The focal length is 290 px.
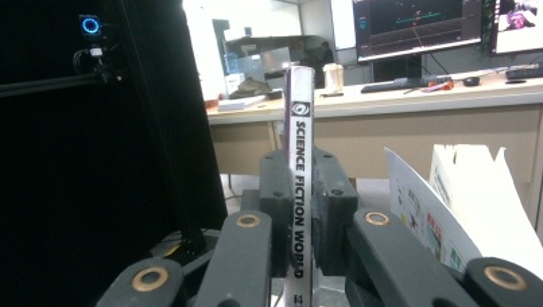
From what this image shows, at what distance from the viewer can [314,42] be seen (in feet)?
14.493

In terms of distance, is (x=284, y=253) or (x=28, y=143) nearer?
(x=284, y=253)

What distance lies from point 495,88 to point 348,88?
0.772 meters

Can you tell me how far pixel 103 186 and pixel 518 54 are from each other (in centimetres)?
199.8

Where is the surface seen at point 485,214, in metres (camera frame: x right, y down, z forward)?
(0.104, 0.030, 0.142)

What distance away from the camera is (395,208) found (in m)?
0.251

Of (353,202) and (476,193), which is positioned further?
(476,193)

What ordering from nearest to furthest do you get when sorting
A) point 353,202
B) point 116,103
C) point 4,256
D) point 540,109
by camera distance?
point 353,202
point 4,256
point 540,109
point 116,103

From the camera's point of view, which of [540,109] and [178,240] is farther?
[178,240]

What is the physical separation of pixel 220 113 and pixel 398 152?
101.2cm

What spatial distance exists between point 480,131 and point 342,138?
22.60 inches

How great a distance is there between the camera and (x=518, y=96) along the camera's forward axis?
110.8cm

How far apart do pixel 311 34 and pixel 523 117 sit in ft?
12.412

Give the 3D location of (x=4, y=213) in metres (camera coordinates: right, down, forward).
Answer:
(-0.924, 0.208, 0.995)

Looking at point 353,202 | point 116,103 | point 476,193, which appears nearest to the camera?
point 353,202

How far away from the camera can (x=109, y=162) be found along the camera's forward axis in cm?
132.7

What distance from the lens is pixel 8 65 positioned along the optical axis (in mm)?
1016

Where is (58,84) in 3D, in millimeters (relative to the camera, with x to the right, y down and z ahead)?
(-824, -269, 1116)

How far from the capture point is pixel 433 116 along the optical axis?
1274 millimetres

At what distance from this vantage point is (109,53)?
1.258 meters

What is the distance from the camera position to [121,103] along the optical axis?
136.4 centimetres

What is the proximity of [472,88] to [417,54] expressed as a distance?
43.1 centimetres

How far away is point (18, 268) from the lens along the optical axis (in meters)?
1.027
